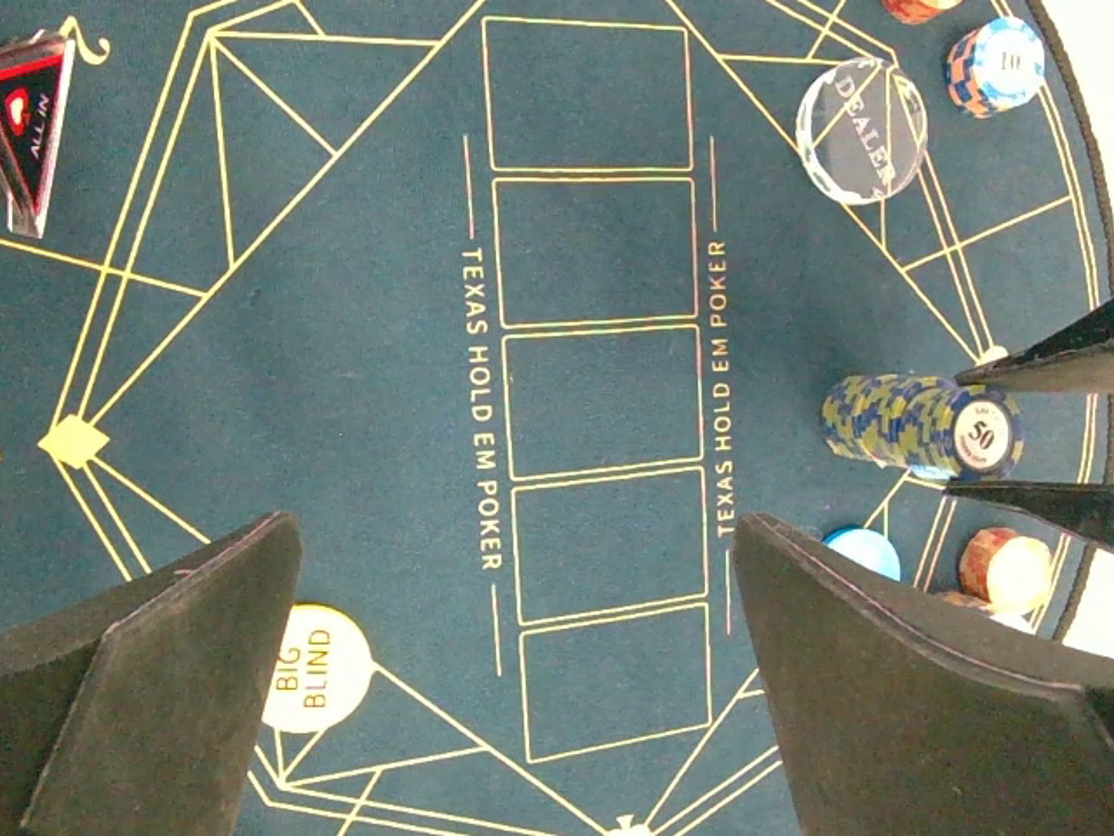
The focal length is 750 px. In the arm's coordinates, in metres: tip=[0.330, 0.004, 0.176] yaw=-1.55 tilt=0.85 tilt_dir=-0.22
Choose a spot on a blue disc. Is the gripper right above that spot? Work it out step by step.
Blue disc: pixel (867, 540)
Where the gripper would land: (423, 453)
Offset right in the image ~ 0.210 m
Offset up in the image ~ -0.046 m
Image right, in the arm's axes = (cos(yaw), sin(yaw)) = (cos(-1.55), sin(-1.55)) = (0.021, -1.000)
Image up, in the arm's axes = (-sin(yaw), cos(yaw)) = (1.000, 0.021)
Move = offset right * image right + offset up * image up = 0.210 * (0.021, -1.000) + (-0.046) * (1.000, 0.021) = (-0.042, -0.211) m
New position = tip + move = (0.330, 0.004) + (-0.042, -0.211) = (0.288, -0.207) m
Length of the move = sqrt((-0.042)**2 + (-0.211)**2) = 0.215 m
Lined up (within 0.02 m)? 0.215 >= 0.02, so no
